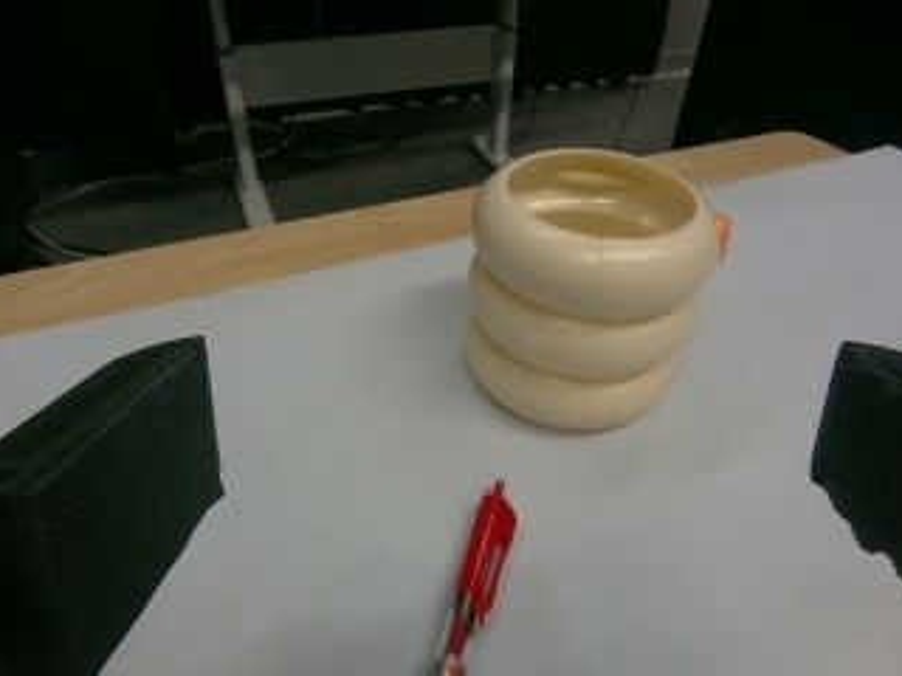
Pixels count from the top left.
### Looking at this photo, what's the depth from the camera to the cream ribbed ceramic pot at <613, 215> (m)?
0.296 m

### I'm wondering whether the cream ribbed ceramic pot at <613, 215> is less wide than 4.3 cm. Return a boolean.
False

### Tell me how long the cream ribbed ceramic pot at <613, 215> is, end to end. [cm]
13.1 cm

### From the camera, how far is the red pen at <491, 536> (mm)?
234 mm

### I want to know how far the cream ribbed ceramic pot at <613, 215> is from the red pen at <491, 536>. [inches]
6.4 in

